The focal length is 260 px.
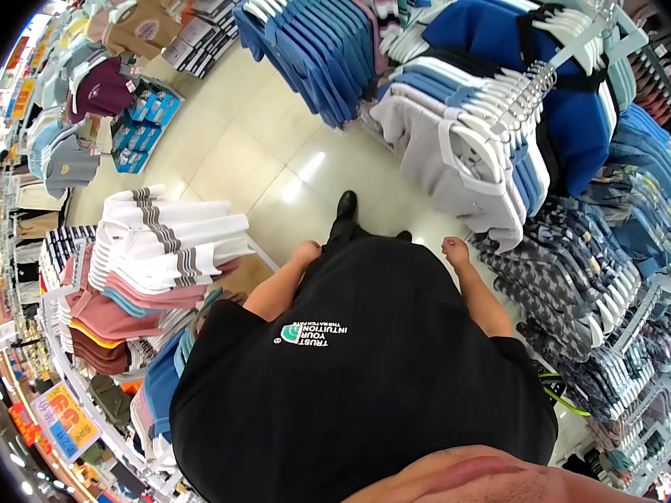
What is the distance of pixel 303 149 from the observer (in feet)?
5.04

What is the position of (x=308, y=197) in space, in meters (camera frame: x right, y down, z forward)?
(-0.166, -0.329, 1.556)

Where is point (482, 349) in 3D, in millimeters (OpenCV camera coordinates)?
(177, 118, 258)

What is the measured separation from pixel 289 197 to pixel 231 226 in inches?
16.76

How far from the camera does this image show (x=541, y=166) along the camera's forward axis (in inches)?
15.75

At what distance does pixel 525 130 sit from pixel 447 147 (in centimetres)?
17.3

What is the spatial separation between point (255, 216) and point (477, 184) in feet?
4.80

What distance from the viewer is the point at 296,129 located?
1522mm

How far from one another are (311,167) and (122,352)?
142.6 centimetres

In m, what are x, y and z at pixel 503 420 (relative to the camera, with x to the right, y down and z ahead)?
(0.156, 0.157, 0.163)

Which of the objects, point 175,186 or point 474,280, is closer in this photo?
point 474,280

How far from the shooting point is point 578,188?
0.40 meters

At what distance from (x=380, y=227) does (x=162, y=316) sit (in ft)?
4.16

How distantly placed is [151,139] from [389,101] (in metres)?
2.24

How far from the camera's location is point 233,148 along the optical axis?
5.363 ft

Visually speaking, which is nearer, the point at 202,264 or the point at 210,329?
the point at 210,329

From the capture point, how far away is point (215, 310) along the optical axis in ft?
1.18

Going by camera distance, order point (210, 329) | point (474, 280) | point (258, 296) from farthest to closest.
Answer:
point (474, 280), point (258, 296), point (210, 329)

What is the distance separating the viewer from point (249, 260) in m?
1.58

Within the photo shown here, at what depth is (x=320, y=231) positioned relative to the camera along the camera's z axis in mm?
1555

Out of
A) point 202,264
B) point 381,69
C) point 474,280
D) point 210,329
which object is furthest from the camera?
point 202,264

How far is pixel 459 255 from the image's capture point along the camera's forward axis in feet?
2.17

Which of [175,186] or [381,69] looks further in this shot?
[175,186]
